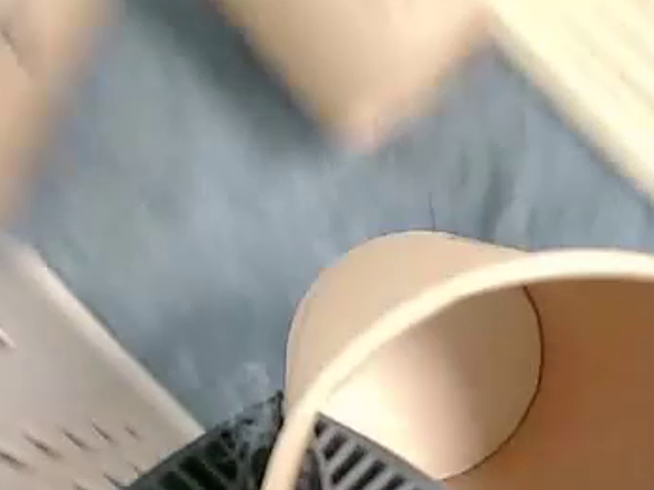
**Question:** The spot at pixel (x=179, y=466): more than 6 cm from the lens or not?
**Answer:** Yes.

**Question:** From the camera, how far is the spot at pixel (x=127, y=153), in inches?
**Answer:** About 11.0 in.

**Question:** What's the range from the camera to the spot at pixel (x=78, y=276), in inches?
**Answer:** About 10.9 in.

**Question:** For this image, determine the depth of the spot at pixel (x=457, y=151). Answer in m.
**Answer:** About 0.263 m.

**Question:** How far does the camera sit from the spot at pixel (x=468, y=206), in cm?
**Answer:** About 26.1 cm.

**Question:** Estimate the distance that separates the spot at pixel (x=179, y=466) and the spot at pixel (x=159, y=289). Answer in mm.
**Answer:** About 163 mm.

